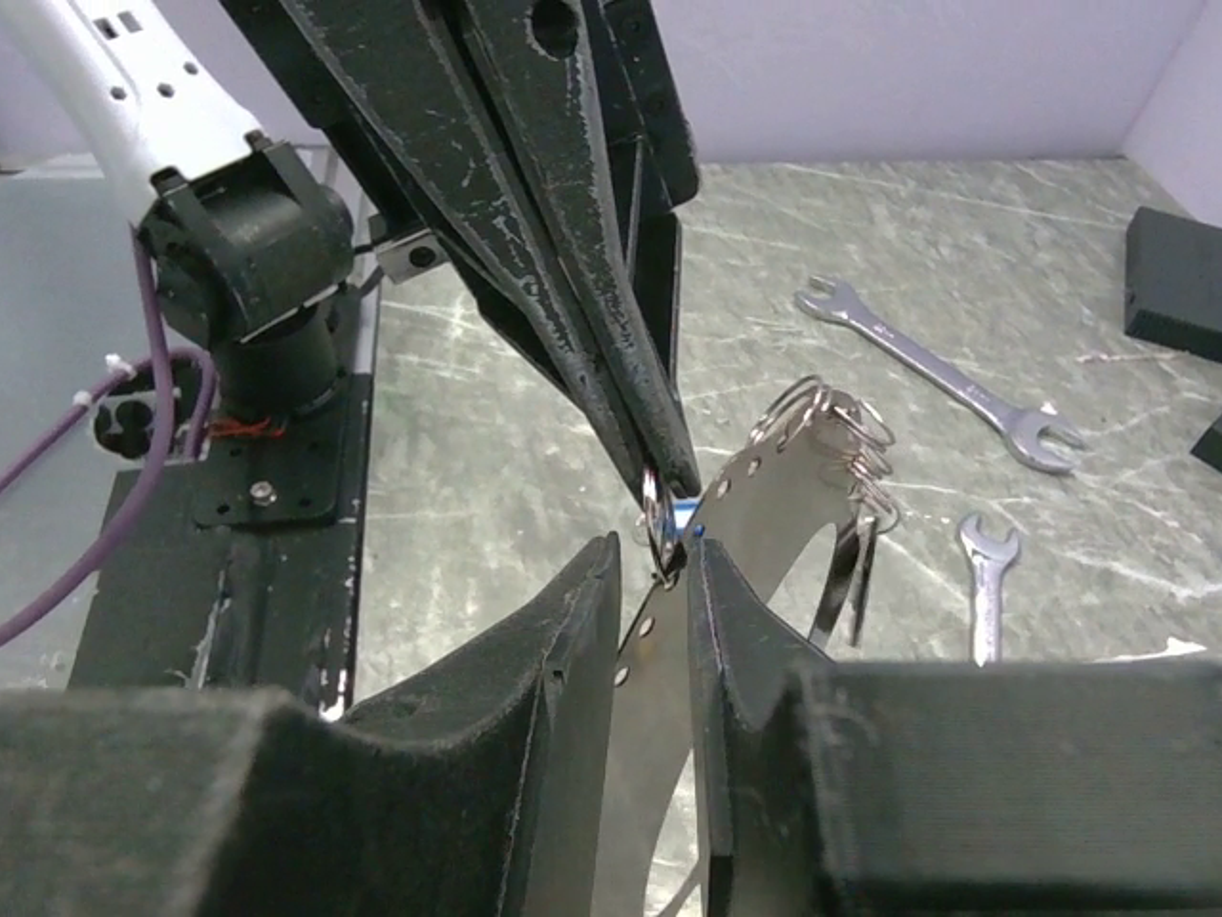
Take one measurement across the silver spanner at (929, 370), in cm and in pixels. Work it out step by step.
Physical size ≈ 19.4 cm
Endpoints: (805, 291), (1039, 439)
Size in pixels = √((1039 − 805)² + (439 − 291)²) = 277 px
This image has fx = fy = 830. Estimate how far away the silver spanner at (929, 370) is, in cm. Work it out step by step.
Distance = focal length × physical size / size in pixels = 830 × 19.4 / 277 = 58.1 cm
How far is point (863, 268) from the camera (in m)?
0.643
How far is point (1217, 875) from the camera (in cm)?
2.9
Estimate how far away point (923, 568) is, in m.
0.455
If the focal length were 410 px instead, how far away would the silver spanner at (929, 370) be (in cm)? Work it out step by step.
Distance = focal length × physical size / size in pixels = 410 × 19.4 / 277 = 28.7 cm
